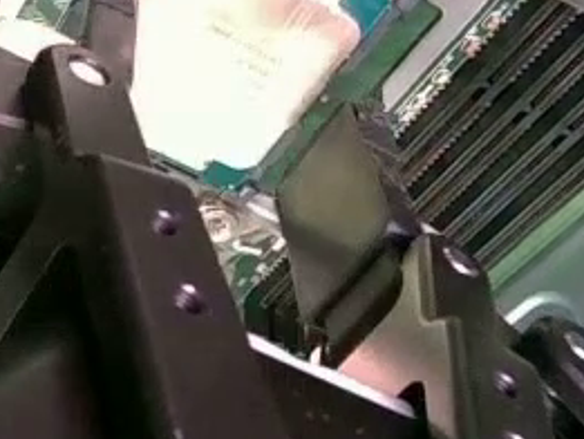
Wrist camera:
Relative to the camera, the surface at [448, 50] sits at a depth of 17 centimeters.
Of the surface at [16, 137] and the surface at [5, 5], the one with the larger depth is the surface at [5, 5].
The camera is separated from the surface at [580, 352] by 12 centimeters.
The depth at the surface at [332, 97] is 17 centimeters.
The distance from the camera to the surface at [66, 5] is 15 centimeters.
